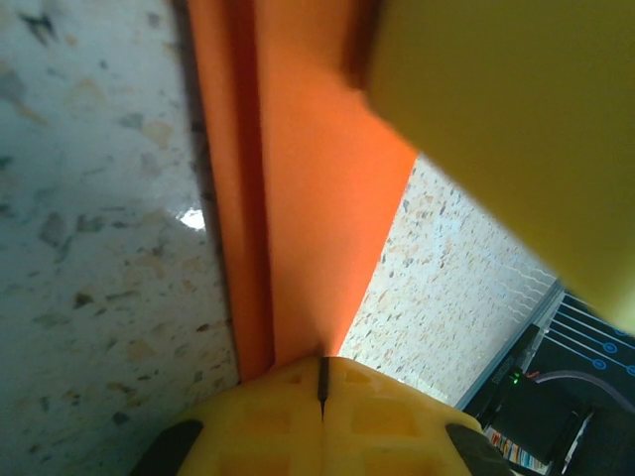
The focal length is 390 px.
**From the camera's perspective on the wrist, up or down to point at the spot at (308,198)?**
up

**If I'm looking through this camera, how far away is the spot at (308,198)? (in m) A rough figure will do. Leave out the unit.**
0.06

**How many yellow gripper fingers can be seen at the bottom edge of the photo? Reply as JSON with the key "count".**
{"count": 2}

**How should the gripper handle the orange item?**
Close the fingers gently on it and lift slowly so it isn't bent or crushed.

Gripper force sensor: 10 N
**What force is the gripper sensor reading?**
10 N

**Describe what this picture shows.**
A yellow gripper reaches towards an orange item on a pale speckled surface, with a blurry yellow object close by and dark equipment in the lower right corner.

